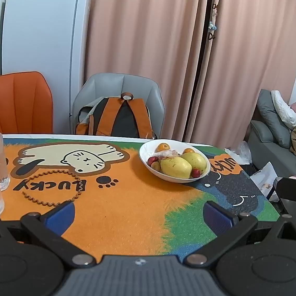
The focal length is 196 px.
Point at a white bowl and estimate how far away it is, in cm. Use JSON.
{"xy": [180, 180], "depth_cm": 46.0}
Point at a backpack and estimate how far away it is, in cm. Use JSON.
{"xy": [115, 117], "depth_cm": 88.6}
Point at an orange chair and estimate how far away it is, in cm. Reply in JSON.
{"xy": [15, 103], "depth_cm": 93.9}
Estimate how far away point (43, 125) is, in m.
1.03
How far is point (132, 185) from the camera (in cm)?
47.1
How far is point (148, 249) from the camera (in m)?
0.32
